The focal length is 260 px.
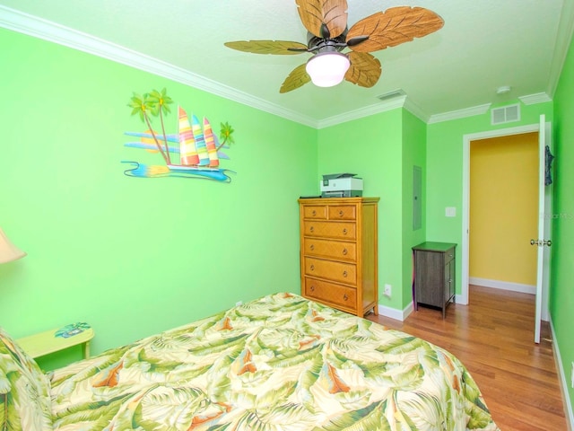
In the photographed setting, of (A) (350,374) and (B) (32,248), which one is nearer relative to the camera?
(A) (350,374)

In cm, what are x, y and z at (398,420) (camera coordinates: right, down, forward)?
(38, 69, 89)

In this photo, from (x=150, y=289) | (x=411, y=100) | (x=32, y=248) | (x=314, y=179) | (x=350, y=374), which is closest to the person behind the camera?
(x=350, y=374)

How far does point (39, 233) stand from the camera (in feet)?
5.24

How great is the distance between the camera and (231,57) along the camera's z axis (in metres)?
2.00

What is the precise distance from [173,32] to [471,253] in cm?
489

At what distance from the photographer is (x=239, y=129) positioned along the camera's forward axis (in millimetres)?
2639

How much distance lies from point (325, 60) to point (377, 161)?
200 centimetres

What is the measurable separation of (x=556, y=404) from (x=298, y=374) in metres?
1.89

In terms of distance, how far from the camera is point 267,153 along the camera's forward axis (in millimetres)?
2924

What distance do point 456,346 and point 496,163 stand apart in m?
3.02

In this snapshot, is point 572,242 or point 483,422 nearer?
point 483,422

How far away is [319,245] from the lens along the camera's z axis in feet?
10.3

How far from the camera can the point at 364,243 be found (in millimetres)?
2867

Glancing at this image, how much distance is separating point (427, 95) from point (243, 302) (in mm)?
2874

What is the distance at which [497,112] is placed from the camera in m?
3.04

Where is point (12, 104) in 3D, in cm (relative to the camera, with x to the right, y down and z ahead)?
(-157, -63, 151)

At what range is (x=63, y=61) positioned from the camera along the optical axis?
5.49ft

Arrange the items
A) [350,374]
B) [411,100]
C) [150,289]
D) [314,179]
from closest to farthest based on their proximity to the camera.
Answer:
[350,374] → [150,289] → [411,100] → [314,179]

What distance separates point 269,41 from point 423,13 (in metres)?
0.69

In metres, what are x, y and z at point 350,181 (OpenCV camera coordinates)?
(0.71, -0.38, 2.96)

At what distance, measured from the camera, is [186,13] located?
5.11 feet

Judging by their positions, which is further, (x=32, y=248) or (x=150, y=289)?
(x=150, y=289)
